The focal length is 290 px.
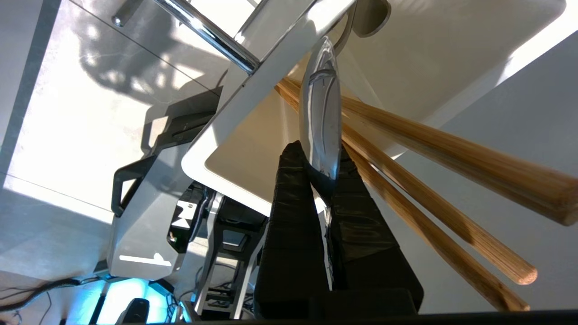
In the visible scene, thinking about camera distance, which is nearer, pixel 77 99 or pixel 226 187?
pixel 226 187

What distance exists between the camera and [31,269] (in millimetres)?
1193

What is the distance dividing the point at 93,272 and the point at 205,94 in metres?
1.01

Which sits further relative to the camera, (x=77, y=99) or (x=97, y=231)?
(x=97, y=231)

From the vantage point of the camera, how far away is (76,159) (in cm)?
86.8

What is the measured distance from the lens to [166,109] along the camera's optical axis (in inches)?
31.11

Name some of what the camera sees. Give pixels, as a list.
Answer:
- spoon [320, 122]

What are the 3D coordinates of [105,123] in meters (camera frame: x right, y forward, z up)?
(-0.501, 0.804, 0.115)

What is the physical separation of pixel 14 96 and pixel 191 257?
30.84 inches

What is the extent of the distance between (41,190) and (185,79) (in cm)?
63.9

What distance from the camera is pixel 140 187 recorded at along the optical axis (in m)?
0.63

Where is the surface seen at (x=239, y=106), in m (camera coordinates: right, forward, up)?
(-0.021, 0.130, 0.026)

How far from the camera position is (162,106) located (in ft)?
2.57

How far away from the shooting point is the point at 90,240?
110.4 cm

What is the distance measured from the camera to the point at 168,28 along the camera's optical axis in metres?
0.65

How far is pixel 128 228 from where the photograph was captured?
2.235 feet

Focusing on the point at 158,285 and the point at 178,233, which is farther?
the point at 158,285

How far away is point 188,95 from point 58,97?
328 millimetres
